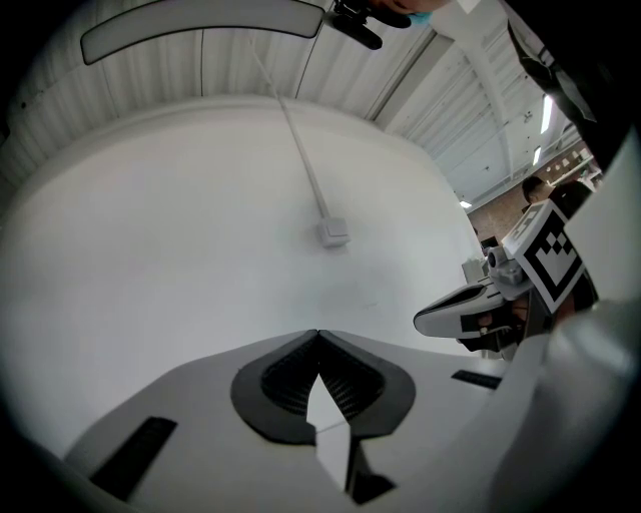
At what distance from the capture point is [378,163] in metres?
0.83

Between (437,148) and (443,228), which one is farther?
(437,148)

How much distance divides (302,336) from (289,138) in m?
0.82

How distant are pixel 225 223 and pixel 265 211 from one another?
0.13 m

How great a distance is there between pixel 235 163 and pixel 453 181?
12.497ft

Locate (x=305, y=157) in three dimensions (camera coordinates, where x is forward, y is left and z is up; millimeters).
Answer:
(601, 58, 437)

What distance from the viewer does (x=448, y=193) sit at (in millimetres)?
1278

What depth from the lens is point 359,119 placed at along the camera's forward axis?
1.06 m

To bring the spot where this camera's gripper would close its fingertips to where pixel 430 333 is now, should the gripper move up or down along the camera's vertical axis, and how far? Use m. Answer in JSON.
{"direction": "down", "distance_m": 0.032}

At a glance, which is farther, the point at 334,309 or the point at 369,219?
the point at 369,219

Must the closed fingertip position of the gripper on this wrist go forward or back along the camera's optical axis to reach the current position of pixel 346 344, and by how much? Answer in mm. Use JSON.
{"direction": "back", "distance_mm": 26}

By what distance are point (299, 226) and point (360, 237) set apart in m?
0.23

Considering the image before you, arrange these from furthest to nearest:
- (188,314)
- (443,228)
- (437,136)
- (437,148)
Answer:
(437,148)
(437,136)
(443,228)
(188,314)

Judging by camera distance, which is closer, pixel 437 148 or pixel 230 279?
pixel 230 279

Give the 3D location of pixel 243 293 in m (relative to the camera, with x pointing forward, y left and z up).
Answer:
(0.359, 0.192, -0.094)

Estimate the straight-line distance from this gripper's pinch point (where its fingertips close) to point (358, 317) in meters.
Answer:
0.38

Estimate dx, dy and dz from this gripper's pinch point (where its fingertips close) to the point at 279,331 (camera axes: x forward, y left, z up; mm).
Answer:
(249, 108, -139)

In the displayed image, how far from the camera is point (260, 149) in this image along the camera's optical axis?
535 millimetres

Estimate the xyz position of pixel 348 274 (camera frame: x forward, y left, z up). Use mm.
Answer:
(484, -94, -58)

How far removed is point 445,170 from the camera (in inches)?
78.77

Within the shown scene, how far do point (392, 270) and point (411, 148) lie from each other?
162.0cm

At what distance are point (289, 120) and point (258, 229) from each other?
73.7cm

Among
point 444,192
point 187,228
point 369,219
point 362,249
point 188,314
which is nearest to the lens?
point 188,314

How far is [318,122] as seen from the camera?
2.546ft

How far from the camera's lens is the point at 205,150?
0.45 metres

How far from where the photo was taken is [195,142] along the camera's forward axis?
44.1cm

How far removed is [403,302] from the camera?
0.54 m
